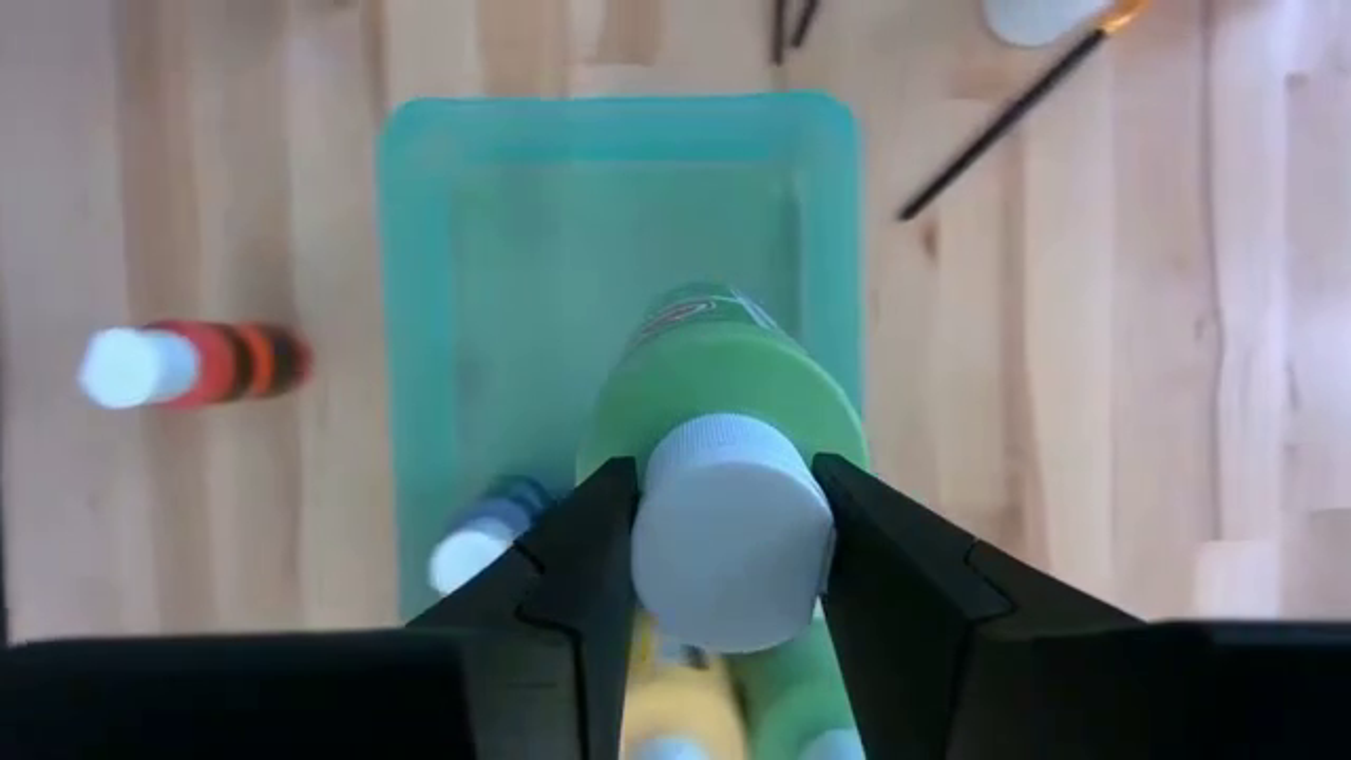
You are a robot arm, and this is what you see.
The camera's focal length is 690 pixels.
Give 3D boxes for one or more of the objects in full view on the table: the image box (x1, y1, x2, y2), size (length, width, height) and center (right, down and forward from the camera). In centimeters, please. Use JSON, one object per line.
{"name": "red bottle", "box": [80, 321, 310, 410], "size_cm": [3.1, 3.0, 9.9], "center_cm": [-18.4, -0.7, 27.5]}

